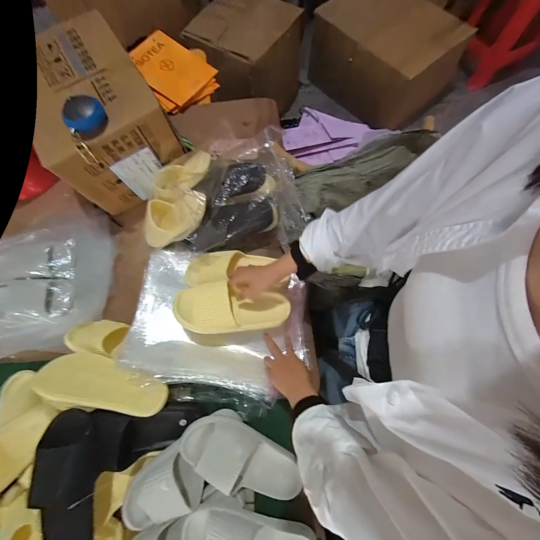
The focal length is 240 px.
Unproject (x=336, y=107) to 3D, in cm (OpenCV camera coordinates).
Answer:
(42.4, -104.1, 153.8)

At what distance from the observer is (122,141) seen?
543mm

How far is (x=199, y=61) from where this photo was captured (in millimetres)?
790

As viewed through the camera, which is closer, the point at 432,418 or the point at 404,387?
the point at 432,418

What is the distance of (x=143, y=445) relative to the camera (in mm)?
499

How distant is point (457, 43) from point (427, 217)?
63.48 inches

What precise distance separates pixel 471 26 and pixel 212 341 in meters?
1.93

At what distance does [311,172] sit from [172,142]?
0.36m

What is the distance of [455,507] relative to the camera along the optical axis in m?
0.17

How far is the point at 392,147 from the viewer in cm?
64.3

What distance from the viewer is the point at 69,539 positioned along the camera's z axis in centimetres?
43.5

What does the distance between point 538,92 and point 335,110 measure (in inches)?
65.42

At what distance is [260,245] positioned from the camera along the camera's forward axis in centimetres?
67.9

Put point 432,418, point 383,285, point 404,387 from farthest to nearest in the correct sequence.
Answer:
point 383,285 > point 404,387 > point 432,418

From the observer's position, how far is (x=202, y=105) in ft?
2.56

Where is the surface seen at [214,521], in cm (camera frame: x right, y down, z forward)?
(-10.9, 49.2, 47.0)

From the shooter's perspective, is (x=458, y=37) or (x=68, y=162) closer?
(x=68, y=162)

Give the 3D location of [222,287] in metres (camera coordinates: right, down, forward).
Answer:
(-0.109, 0.041, 0.558)

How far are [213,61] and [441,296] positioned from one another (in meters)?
1.37

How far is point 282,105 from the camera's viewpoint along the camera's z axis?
1352mm

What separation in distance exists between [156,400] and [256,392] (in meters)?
0.21

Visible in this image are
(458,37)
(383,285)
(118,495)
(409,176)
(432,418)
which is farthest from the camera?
(458,37)

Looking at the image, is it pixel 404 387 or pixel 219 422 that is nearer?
pixel 404 387
